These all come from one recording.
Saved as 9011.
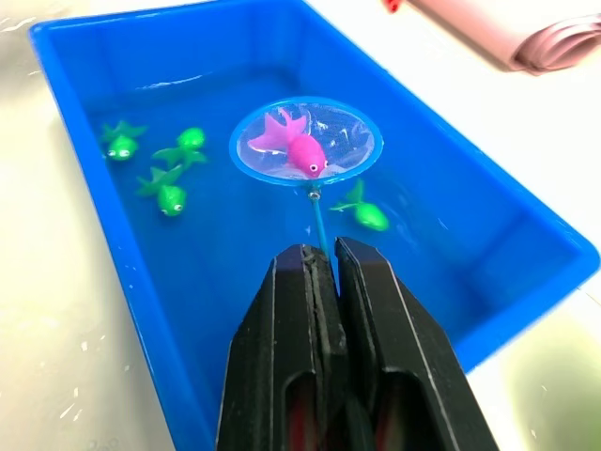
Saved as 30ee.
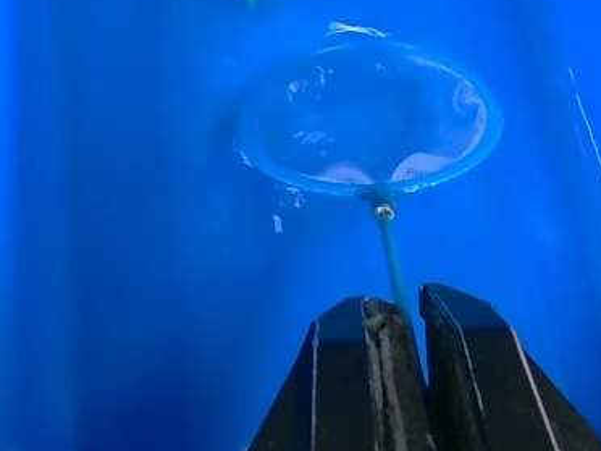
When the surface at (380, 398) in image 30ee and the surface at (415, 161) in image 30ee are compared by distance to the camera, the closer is the surface at (380, 398) in image 30ee.
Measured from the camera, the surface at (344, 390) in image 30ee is 65 mm away.
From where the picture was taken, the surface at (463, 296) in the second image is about 83 mm away.
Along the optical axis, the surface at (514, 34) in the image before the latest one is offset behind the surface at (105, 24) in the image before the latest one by 177 mm.
